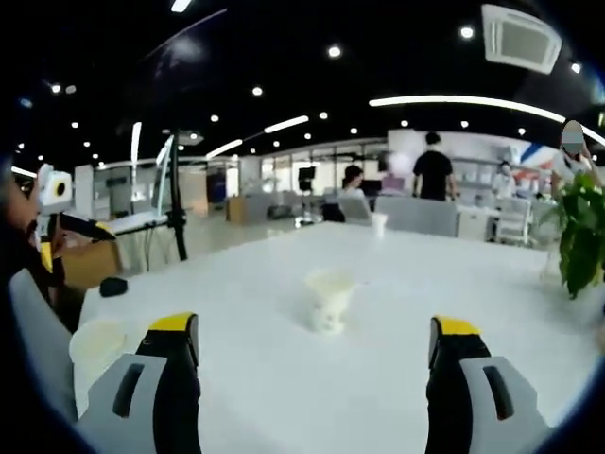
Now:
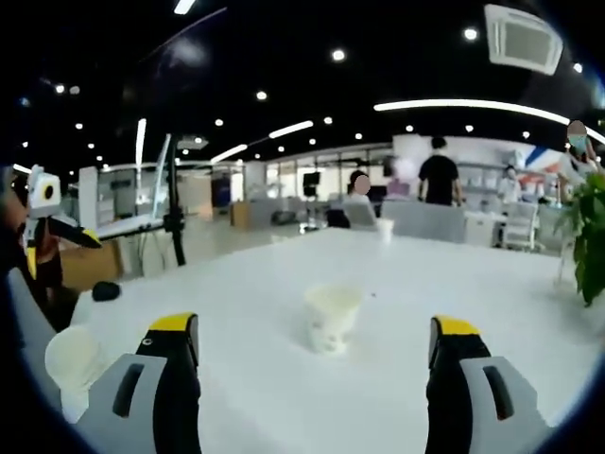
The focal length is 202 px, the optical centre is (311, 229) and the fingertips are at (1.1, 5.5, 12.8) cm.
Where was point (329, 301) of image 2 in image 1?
[328, 285]
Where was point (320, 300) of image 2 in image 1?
[320, 285]
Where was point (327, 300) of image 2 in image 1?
[326, 285]
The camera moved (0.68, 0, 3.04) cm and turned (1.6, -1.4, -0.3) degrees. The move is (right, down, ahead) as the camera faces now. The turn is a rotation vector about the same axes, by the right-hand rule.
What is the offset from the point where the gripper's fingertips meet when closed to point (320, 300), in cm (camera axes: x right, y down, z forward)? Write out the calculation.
In image 1: (320, 285)
Lens distortion: small
Without the rotation = (320, 285) rotated by (-1.6, 1.4, 0.3) degrees = (325, 291)
Parallax in y = 291 - 300 = -9 px, too small to triangulate
Estimated depth ≈ 24.7 cm
Right of the camera ≈ 1.2 cm
Down from the camera ≈ 9.0 cm
From the fingertips = (right, down, depth) - fingertips = (1.2, 9.0, 24.7) - (1.1, 5.5, 12.8) = (0.1, 3.5, 11.9) cm
Is that point where the fingertips would close? no
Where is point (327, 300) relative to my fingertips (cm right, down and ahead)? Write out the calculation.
In image 1: (326, 285)
Lens distortion: small
Without the rotation = (326, 285) rotated by (-1.6, 1.4, 0.3) degrees = (331, 291)
Parallax in y = 291 - 300 = -9 px, too small to triangulate
Estimated depth ≈ 25.0 cm
Right of the camera ≈ 2.1 cm
Down from the camera ≈ 9.1 cm
From the fingertips = (right, down, depth) - fingertips = (2.1, 9.1, 25.0) - (1.1, 5.5, 12.8) = (1.0, 3.6, 12.2) cm
Is that point where the fingertips would close? no
